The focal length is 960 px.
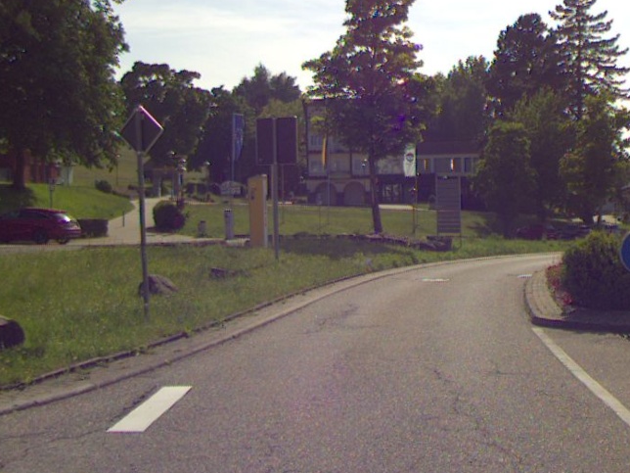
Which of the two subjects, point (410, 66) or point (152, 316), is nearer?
point (152, 316)

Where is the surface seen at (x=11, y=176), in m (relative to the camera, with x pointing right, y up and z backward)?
(-18.02, 3.46, -58.85)

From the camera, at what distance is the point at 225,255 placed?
19.2 meters

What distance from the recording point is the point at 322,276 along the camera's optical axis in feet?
61.9

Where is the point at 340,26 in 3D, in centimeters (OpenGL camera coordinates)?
(102, 770, -3643)

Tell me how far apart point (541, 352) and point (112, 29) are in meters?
42.7

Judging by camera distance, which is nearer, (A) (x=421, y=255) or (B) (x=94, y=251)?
(B) (x=94, y=251)

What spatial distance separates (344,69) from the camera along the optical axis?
34.6 metres

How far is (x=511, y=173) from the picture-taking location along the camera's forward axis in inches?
3034

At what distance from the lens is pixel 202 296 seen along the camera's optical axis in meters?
12.8

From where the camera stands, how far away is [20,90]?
46.0 metres

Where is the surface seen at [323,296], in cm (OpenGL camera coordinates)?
(15, -89, -1501)

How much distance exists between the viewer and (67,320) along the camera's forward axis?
1002 cm

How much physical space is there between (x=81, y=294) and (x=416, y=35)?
27.8 metres

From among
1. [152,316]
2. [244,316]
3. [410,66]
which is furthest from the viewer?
[410,66]

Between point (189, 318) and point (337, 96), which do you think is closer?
point (189, 318)

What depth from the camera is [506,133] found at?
77.7m

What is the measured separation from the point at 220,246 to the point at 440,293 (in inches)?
236

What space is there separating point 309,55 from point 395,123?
3.98 metres

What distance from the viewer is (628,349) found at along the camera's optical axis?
948 centimetres

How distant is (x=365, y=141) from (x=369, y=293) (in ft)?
67.6

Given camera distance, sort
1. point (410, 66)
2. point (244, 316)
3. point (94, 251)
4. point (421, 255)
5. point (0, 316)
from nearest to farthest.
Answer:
point (0, 316) < point (244, 316) < point (94, 251) < point (421, 255) < point (410, 66)

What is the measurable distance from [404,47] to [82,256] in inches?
803
